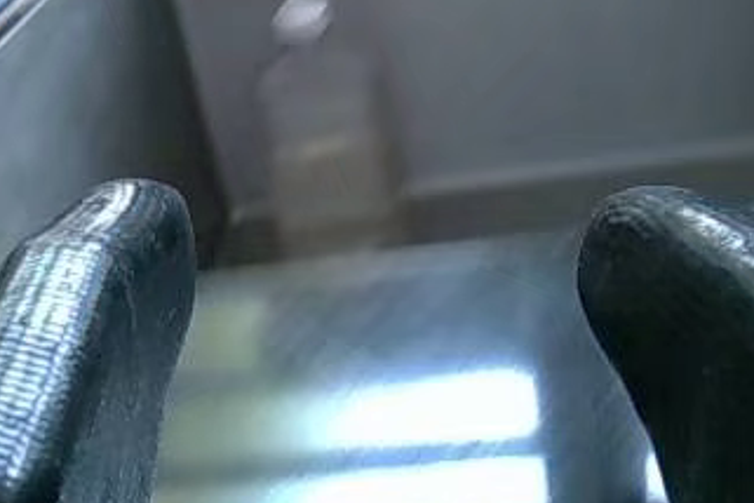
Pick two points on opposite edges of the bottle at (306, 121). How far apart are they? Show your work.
Physical size ≈ 6.9 cm
Opposite edges: (265, 127), (384, 110)
Apparent size = √((384 - 265)² + (127 - 110)²) = 120 px
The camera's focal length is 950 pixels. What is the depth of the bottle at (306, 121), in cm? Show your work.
Distance from the camera = focal length · physical size / apparent size = 950 · 6.9 / 120 = 54.6 cm
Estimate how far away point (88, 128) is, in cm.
42.3
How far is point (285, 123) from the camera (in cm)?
52.7
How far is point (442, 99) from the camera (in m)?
0.59
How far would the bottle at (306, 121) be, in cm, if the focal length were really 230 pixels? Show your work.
Distance from the camera = focal length · physical size / apparent size = 230 · 6.9 / 120 = 13.2 cm
